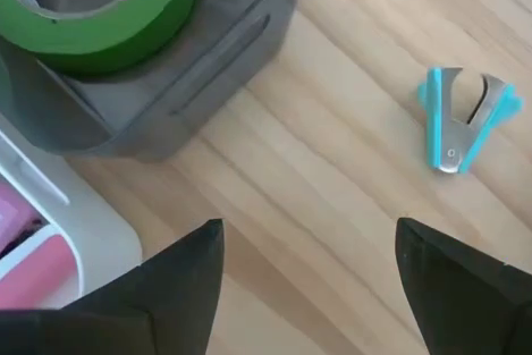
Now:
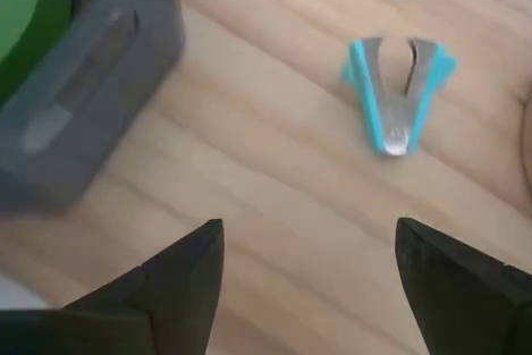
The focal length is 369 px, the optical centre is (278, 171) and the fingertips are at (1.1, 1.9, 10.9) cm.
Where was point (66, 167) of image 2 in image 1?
[180, 126]
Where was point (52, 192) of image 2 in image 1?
[161, 145]
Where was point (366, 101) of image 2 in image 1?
[433, 121]
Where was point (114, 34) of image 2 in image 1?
[249, 33]
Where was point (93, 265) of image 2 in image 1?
[175, 210]
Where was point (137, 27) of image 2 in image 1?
[264, 28]
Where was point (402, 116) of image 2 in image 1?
[461, 141]
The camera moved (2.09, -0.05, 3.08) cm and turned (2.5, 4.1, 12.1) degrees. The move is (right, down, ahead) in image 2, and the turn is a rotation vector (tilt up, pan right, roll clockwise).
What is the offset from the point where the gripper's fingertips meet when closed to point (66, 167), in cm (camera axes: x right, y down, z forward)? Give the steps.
Match in image 1: (180, 126)
Lens distortion: small
With the camera's turn undone = (180, 126) rotated by (-2.5, -4.1, -12.1) degrees = (146, 166)
Disparity in x = 146 - 66 = 80 px
Pixels from centre = 146 - 278 = -132 px
Depth = (focal length * move right - pixels from centre * move ahead) / disparity = (369 * 2.09 - (-132) * 3.08) / 80 = (771.21 - (-406.56)) / 80 = 1177.77 / 80 = 14.7 cm
Right of the camera = (x - centre x) * depth / focal length = (66 - 278) * 14.7 / 369 = -8.4 cm
Down from the camera = (y - centre y) * depth / focal length = (167 - 171) * 14.7 / 369 = -0.2 cm
Offset = (right, down, depth) - fingertips = (-8.4, -0.2, 14.7) - (1.1, 1.9, 10.9) = (-9.5, -2.1, 3.8) cm
Between the fingers? no
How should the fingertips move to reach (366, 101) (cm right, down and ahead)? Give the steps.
Match in image 1: (433, 121)
Lens distortion: small
With the camera's turn undone = (433, 121) rotated by (-2.5, -4.1, -12.1) degrees = (390, 111)
Disparity in x = 390 - 366 = 24 px
Pixels from centre = 390 - 278 = 112 px
Depth = (focal length * move right - pixels from centre * move ahead) / disparity = (369 * 2.09 - 112 * 3.08) / 24 = (771.21 - 344.96) / 24 = 426.25 / 24 = 17.8 cm
Right of the camera = (x - centre x) * depth / focal length = (366 - 278) * 17.8 / 369 = 4.2 cm
Down from the camera = (y - centre y) * depth / focal length = (101 - 171) * 17.8 / 369 = -3.4 cm
Offset = (right, down, depth) - fingertips = (4.2, -3.4, 17.8) - (1.1, 1.9, 10.9) = (3.1, -5.3, 6.9) cm
Between the fingers? no
